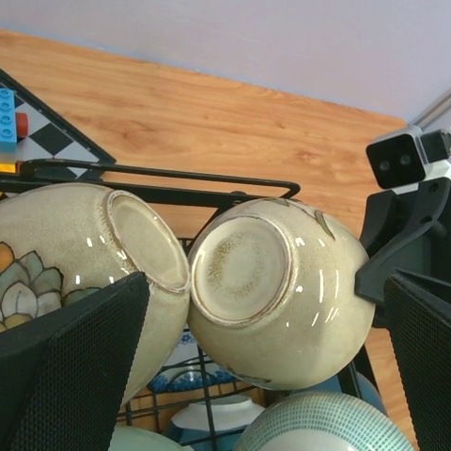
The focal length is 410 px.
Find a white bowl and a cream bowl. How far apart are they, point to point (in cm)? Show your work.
White bowl: pixel (320, 420), depth ≈ 20.0 cm
Cream bowl: pixel (279, 314), depth ≈ 19.6 cm
Offset in the image plane ≈ 5.7 cm
Depth offset = 20.0 - 19.6 = 0.4 cm
Distance = sqrt(offset in the image plane^2 + depth offset^2) = sqrt(5.7^2 + 0.4^2) = 5.7 cm
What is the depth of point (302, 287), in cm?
19.8
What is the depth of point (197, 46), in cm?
64.3
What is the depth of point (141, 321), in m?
0.140
